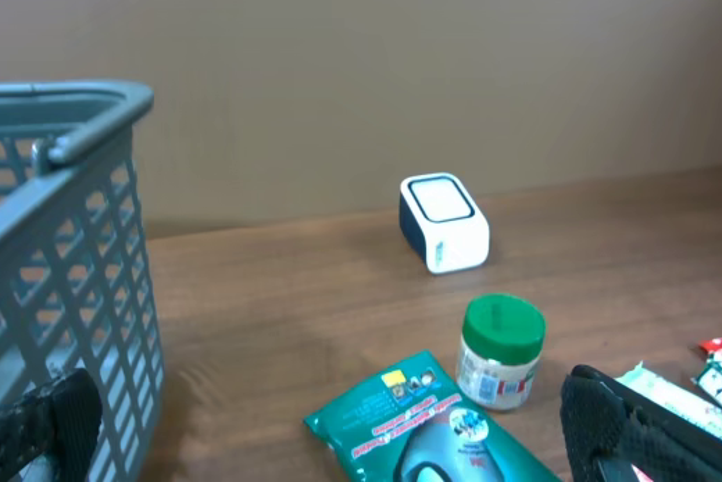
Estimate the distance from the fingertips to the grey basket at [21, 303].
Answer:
Approx. 16.1 cm
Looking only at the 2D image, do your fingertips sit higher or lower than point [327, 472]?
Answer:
Higher
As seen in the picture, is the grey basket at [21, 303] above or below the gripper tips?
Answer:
Above
